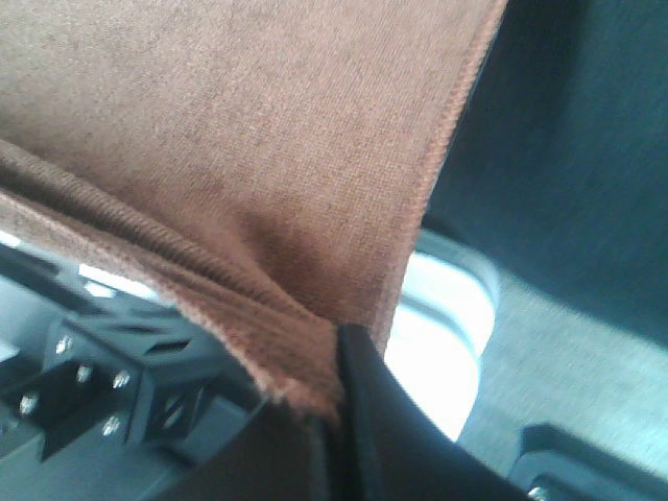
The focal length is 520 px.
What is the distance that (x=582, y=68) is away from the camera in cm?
24.3

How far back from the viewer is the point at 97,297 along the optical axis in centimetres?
44.9

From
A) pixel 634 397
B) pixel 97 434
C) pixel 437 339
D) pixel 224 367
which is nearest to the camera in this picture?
pixel 97 434

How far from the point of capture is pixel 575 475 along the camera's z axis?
0.814 ft

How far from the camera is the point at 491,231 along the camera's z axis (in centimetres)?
27.2

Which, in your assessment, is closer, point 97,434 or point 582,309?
point 582,309

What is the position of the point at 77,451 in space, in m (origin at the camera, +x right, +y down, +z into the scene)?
(-0.154, 0.132, 0.317)

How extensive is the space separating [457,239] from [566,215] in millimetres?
54

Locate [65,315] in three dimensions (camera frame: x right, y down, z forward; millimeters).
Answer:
(-210, 65, 411)

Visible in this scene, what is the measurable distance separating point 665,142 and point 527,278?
88mm

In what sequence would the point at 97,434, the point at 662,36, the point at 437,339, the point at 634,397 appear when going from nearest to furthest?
the point at 662,36 < the point at 97,434 < the point at 437,339 < the point at 634,397

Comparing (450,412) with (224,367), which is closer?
(224,367)

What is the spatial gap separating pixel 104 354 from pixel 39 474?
72 mm

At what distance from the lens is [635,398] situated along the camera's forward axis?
0.925m

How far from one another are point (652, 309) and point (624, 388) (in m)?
0.799

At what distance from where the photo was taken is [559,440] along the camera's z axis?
26.0 cm

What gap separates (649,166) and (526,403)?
33.94 inches

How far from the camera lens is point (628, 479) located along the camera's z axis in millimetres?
248

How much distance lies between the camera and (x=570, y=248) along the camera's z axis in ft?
0.856

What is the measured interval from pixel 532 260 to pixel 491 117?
76mm

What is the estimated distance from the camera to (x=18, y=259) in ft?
1.450

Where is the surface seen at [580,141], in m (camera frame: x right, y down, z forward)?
(0.117, -0.043, 0.249)

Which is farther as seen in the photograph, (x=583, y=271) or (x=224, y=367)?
(x=224, y=367)
